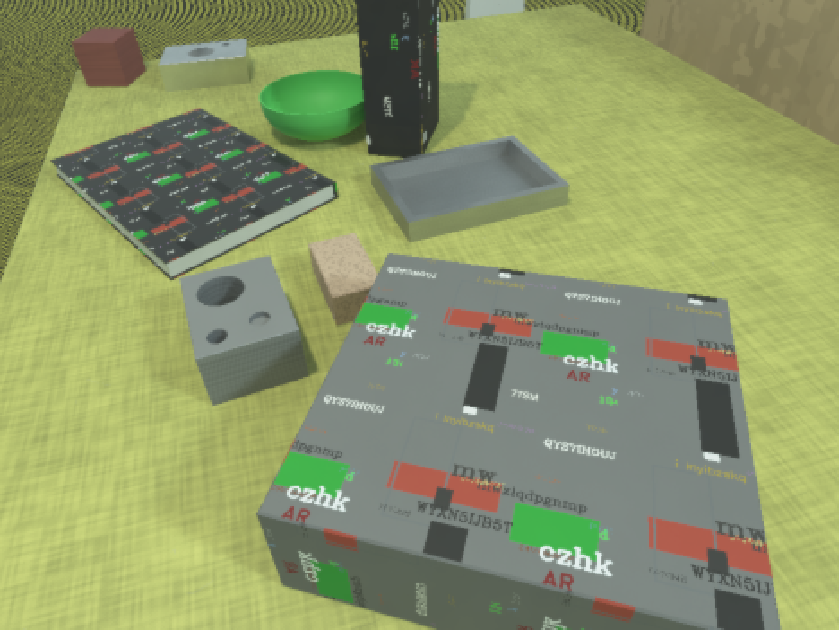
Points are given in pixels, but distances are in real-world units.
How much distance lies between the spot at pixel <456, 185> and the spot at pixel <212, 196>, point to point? 0.177 m
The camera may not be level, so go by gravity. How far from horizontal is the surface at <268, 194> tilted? 0 degrees
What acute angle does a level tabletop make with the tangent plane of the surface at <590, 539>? 0 degrees
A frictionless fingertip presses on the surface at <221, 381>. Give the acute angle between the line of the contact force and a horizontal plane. 0 degrees
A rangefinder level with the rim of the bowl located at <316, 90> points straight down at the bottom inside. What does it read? 0.033 m
